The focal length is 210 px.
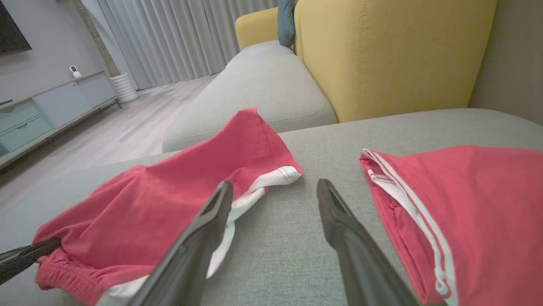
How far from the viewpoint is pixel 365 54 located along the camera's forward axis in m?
0.456

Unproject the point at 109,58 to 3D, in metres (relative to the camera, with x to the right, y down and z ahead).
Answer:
(-2.273, -1.554, 2.829)

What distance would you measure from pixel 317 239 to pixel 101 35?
4258 mm

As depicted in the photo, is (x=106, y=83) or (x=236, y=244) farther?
(x=106, y=83)

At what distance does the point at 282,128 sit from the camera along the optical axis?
59.6 centimetres

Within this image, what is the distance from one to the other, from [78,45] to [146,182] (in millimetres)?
3715

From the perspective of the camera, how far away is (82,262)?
190 mm

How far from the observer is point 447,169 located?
0.212 meters

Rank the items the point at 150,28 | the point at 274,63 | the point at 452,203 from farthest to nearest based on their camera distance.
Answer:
the point at 150,28 → the point at 274,63 → the point at 452,203

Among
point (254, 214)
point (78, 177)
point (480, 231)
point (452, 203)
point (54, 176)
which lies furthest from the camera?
point (54, 176)

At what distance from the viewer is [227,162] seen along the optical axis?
26.9 cm

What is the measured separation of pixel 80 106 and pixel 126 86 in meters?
0.925

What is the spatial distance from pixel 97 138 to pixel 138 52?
2.263 m

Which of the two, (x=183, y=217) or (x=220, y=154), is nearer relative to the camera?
(x=183, y=217)

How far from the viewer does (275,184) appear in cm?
26.2

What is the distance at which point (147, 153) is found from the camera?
1.416 m

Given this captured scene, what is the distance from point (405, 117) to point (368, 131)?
10.8cm

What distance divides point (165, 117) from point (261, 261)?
7.040ft

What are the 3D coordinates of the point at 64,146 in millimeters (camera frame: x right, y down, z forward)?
(-1998, -228, 1940)

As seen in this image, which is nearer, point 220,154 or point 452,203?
point 452,203

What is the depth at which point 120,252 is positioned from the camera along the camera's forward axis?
196 mm

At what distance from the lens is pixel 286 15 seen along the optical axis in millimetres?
1521

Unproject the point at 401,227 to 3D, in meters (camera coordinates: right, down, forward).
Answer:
(0.122, 0.054, 0.195)
